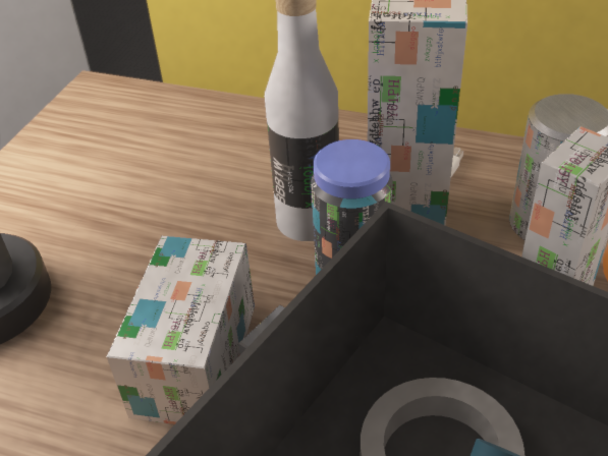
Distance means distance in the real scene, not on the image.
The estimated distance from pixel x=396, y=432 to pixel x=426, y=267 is 4.7 inches.
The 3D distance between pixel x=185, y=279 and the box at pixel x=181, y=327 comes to 1.8 inches.
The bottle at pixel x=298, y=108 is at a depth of 23.3 inches.
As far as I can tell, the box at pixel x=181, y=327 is 20.6 inches from the camera.
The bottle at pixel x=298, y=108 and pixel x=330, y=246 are 4.4 inches apart.
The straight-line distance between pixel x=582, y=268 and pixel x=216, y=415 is 10.0 inches.
